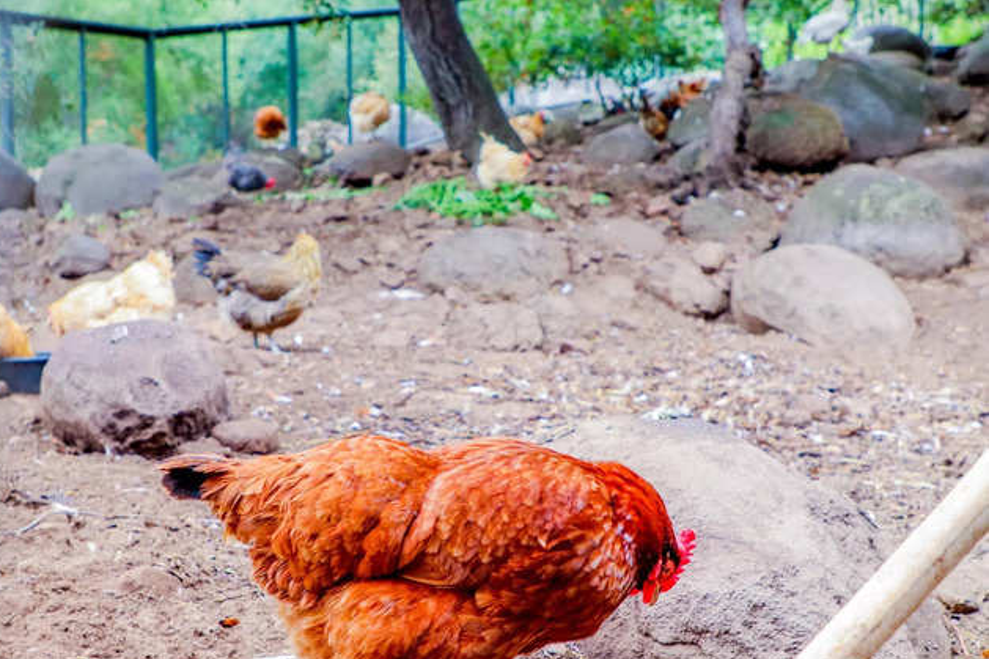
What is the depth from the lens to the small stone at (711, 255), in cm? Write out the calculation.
Edge pixels: (691, 255), (731, 255)
Physical size across the view ≈ 31.6 cm
Apparent size = 731 − 691 = 40 px
Focal length ≈ 1000 px
Distance from the camera = focal length × physical size / apparent size = 1000 × 31.6 / 40 = 790.0 cm
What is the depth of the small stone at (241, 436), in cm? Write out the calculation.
Edge pixels: (212, 436), (279, 436)
Physical size across the view ≈ 31.0 cm
Apparent size = 279 − 212 = 67 px
Distance from the camera = focal length × physical size / apparent size = 1000 × 31.0 / 67 = 462.7 cm
